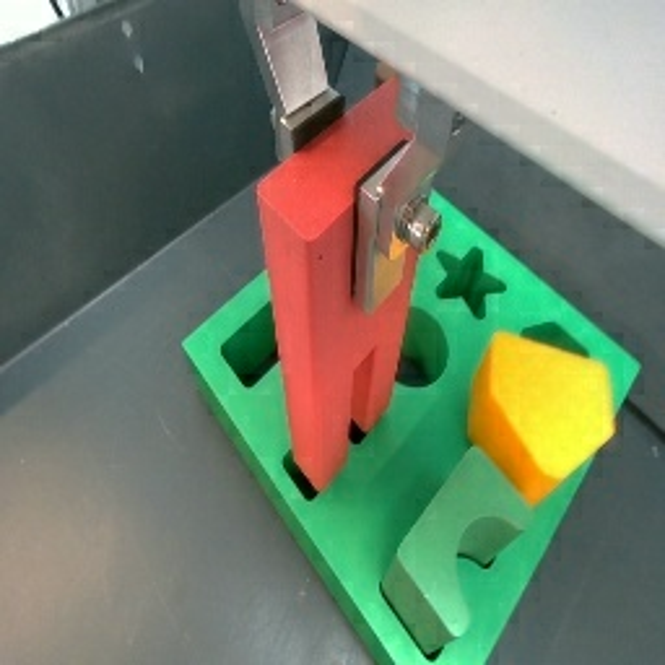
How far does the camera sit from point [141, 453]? 29.9 cm from the camera.
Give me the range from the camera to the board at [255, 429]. The camera is 25.5 cm from the board at [255, 429].
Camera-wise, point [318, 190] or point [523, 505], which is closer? Point [318, 190] is closer.
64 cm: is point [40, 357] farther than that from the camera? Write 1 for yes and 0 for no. 0
